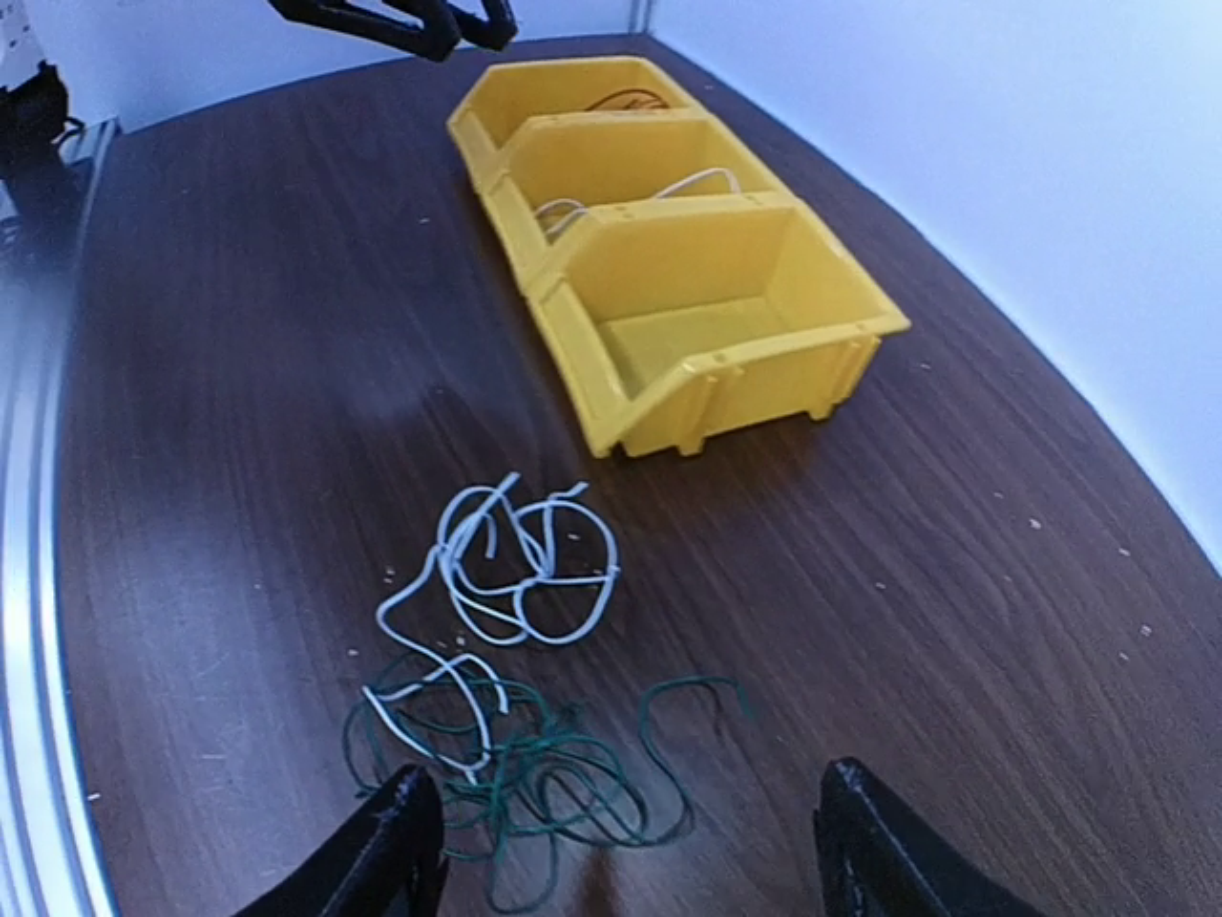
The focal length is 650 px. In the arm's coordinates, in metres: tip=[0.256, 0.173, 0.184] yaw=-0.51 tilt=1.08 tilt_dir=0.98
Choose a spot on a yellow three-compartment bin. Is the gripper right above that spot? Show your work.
Yellow three-compartment bin: pixel (701, 310)
Spot straight below the gripper: (564, 853)
Gap right in the image ≈ 0.076 m
Gap up in the image ≈ 0.320 m
Image right, in the arm's axes = (cos(yaw), sin(yaw)) = (cos(-0.51), sin(-0.51)) = (0.873, -0.488)
Image up, in the arm's axes = (-sin(yaw), cos(yaw)) = (0.488, 0.873)
Move = gap right * image right + gap up * image up = 0.076 * (0.873, -0.488) + 0.320 * (0.488, 0.873) = (0.223, 0.242) m
New position = tip + move = (0.256, 0.173) + (0.223, 0.242) = (0.479, 0.415) m
Length of the move = sqrt(0.223^2 + 0.242^2) = 0.329 m
Lined up (within 0.02 m)? 0.329 >= 0.02, so no
